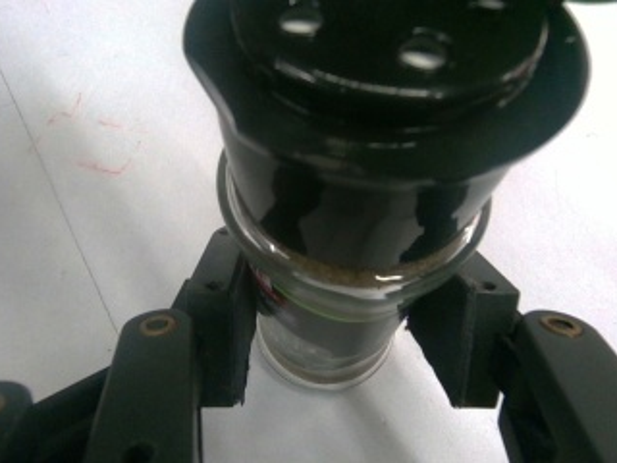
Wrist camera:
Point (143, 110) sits 177 mm from the camera.
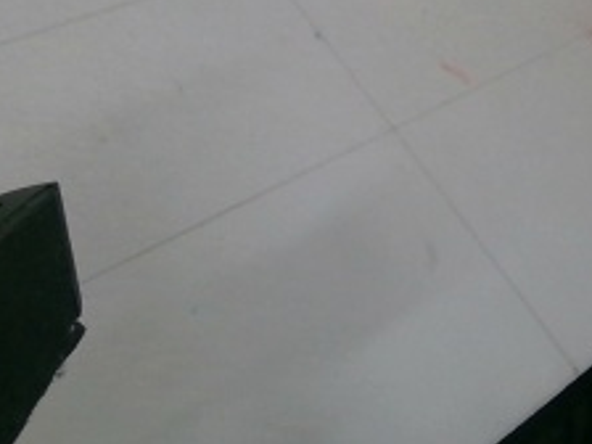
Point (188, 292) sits 176 mm from the camera.
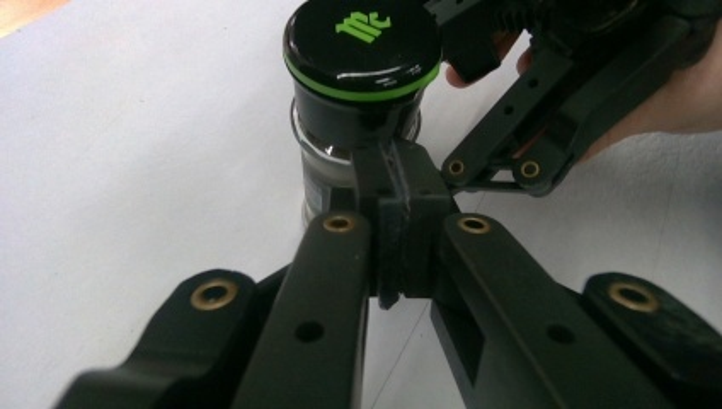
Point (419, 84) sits 91 mm from the camera.
